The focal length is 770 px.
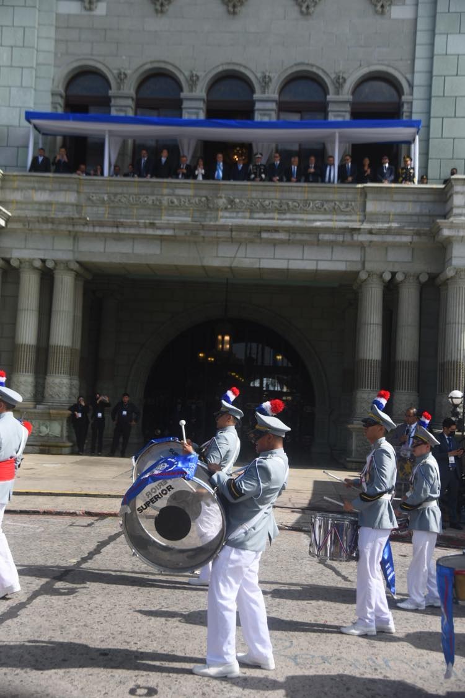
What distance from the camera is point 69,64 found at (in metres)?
24.4

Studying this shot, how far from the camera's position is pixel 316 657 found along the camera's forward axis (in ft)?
20.1

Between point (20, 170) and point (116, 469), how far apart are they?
10.4m

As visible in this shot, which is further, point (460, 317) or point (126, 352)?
point (126, 352)

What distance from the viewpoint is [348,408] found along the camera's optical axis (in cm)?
2592

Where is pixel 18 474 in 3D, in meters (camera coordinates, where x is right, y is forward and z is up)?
(-4.69, 16.83, -2.76)

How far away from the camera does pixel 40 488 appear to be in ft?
48.1

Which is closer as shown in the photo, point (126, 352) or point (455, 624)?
point (455, 624)

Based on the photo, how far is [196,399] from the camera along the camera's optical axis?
92.3ft

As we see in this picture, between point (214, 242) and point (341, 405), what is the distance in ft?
25.8

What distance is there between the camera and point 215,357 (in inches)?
1102

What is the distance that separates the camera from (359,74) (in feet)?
78.4

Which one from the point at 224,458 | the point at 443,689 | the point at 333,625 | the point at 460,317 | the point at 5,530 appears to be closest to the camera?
the point at 443,689

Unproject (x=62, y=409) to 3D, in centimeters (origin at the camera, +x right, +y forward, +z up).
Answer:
(-487, 2200, -173)

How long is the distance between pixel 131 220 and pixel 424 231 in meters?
8.19

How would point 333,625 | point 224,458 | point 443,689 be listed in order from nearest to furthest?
point 443,689, point 333,625, point 224,458

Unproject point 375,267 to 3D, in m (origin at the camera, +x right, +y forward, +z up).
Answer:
(4.03, 21.59, 2.29)

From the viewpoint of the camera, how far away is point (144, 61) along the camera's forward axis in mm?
24266

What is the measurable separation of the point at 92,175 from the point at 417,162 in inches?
374

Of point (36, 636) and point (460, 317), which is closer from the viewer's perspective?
point (36, 636)

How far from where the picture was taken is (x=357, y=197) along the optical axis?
21531mm

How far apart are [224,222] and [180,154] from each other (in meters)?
3.70

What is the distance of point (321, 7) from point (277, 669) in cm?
2258
